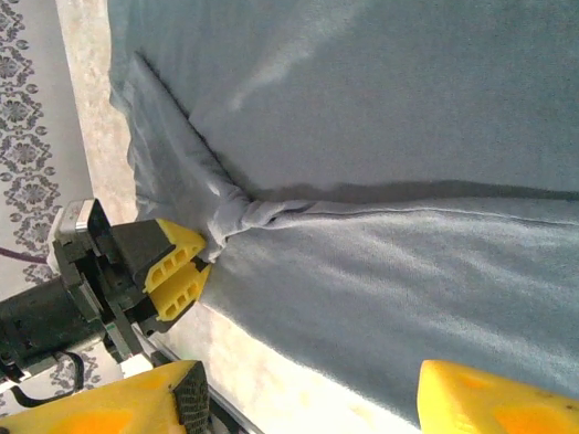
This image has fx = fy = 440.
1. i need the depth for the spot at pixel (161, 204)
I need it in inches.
17.3 inches
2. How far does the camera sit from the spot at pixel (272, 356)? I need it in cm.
34.1 centimeters
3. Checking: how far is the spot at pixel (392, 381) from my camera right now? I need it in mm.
236 millimeters
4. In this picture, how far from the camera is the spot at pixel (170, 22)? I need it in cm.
34.8 centimeters
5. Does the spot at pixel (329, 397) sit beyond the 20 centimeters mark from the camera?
Yep
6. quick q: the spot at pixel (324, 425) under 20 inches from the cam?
Yep
